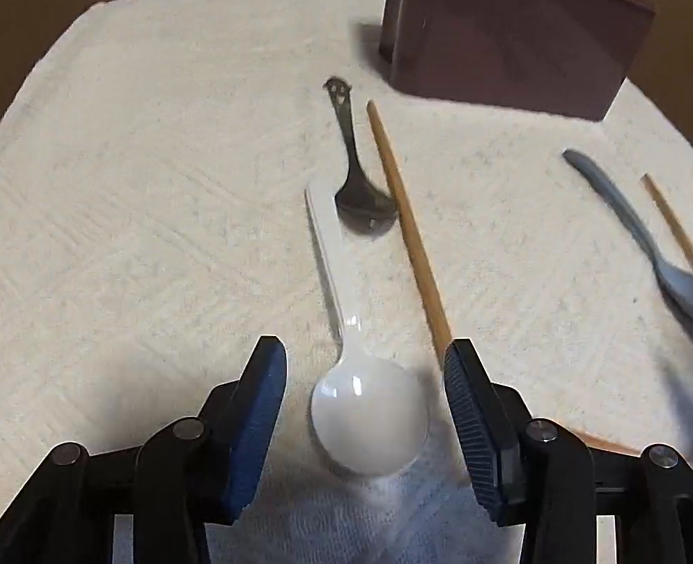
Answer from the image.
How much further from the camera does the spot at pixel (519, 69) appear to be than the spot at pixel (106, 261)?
Approximately 78 mm.
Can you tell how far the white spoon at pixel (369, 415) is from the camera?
Approximately 129 mm.
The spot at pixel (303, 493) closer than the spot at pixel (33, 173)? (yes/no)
Yes.
